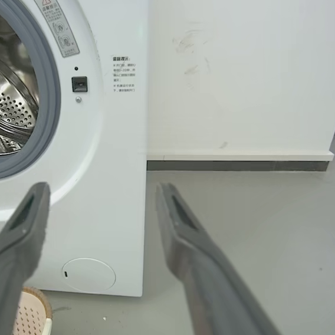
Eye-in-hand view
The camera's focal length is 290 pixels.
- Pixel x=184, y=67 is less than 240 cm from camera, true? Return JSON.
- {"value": true}
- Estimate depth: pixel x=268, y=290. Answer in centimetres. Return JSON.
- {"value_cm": 72.5}
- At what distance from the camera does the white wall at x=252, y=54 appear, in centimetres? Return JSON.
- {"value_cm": 97.9}
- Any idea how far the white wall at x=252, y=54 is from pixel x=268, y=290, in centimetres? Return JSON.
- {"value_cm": 67.6}
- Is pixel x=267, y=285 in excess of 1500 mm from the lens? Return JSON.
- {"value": false}
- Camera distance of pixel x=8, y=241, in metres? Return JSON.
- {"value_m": 0.077}
